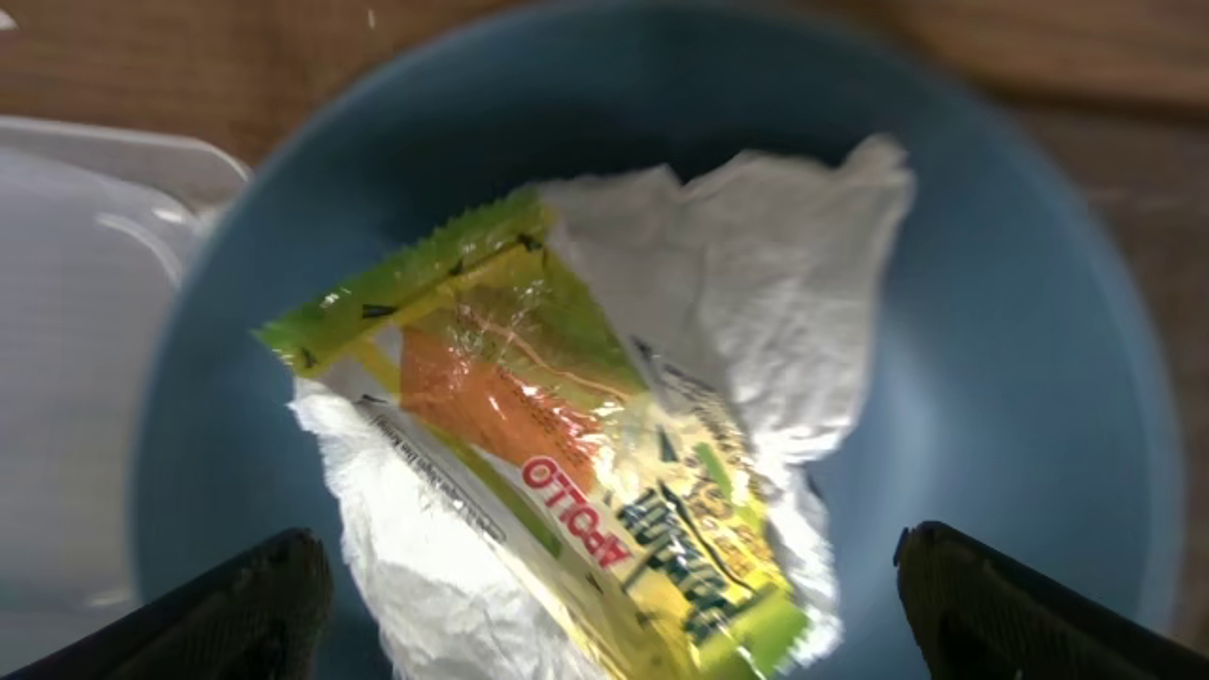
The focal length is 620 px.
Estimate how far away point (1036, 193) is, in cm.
11.7
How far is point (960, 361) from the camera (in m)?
0.143
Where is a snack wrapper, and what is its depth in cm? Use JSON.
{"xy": [552, 408], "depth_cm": 12.5}
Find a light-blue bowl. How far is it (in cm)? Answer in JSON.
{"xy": [1013, 442], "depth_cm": 13.9}
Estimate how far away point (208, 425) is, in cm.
12.4
